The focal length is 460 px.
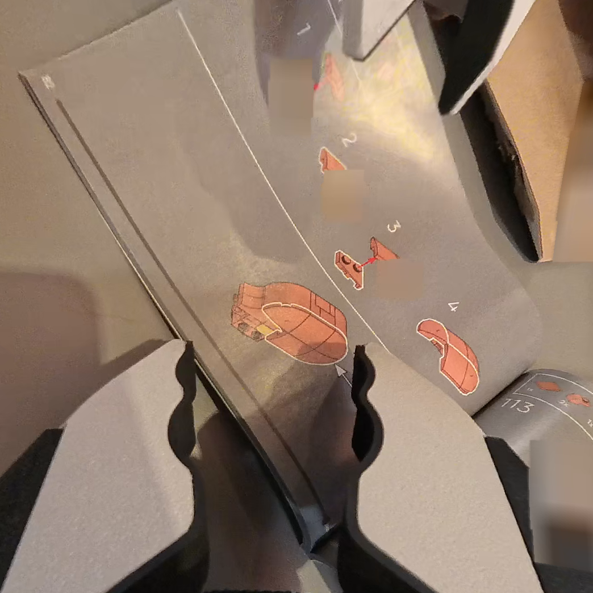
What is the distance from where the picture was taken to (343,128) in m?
0.21

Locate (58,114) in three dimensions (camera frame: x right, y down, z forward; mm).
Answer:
(-80, -58, 163)

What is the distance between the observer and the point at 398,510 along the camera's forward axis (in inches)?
2.84

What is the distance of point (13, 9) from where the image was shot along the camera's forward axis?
170 millimetres

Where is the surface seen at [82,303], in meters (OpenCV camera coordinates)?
(-0.069, 0.004, 0.145)

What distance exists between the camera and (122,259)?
15.5 cm

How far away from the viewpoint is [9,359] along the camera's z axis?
0.427ft

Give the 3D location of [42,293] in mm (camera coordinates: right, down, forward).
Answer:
(-79, 1, 141)

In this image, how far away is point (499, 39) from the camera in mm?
174

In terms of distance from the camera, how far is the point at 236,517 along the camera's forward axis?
139mm

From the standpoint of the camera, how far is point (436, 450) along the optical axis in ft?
0.28

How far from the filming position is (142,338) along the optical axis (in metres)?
0.15
